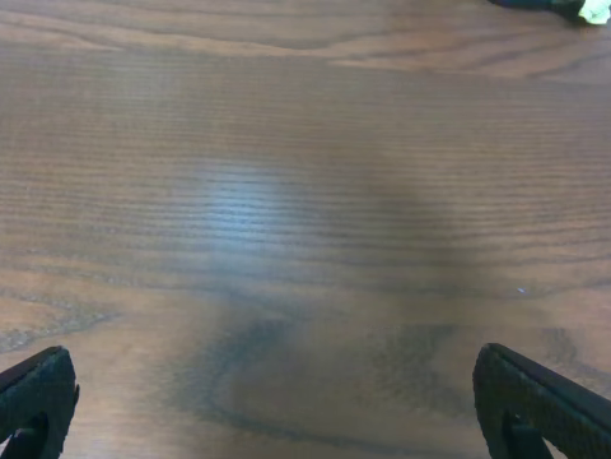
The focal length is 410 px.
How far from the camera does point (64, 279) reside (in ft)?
0.61

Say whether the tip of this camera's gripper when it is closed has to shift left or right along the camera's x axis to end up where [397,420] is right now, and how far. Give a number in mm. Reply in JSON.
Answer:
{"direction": "right", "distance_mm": 48}

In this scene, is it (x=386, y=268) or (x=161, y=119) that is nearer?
(x=386, y=268)

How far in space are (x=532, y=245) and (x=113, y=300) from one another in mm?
219

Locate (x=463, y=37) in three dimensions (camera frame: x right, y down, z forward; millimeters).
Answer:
(119, -144, 320)

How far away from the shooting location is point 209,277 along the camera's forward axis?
198mm

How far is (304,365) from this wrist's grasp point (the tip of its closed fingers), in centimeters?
9.4

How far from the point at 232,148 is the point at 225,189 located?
0.03m

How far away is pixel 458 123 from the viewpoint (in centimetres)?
27.5

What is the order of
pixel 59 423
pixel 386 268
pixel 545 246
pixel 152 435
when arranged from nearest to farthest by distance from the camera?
pixel 59 423
pixel 152 435
pixel 386 268
pixel 545 246

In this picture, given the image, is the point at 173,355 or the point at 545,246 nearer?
the point at 173,355

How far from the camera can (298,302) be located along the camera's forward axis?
0.653 ft

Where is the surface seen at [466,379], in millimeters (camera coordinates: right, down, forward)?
(72, 68, 193)

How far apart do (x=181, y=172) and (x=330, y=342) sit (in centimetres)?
12.0

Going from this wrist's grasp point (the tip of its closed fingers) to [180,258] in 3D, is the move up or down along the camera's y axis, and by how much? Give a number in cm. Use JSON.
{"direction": "up", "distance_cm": 2.0}

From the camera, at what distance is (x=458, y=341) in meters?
0.20

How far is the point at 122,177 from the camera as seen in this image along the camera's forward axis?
218 millimetres

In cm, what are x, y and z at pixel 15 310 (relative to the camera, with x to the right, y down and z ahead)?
(-13.2, 3.7, 17.5)

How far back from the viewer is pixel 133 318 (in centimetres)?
18.2

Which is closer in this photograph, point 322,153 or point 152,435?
point 152,435

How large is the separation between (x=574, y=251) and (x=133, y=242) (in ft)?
0.77

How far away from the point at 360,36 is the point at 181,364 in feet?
0.84

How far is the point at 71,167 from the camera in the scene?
0.708 ft

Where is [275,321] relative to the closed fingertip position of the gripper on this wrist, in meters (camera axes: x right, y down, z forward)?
(-0.005, 0.009, 0.098)

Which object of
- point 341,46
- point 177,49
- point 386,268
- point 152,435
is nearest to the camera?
point 152,435

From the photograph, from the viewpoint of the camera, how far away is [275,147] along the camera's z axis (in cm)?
24.4

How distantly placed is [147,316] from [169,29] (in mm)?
207
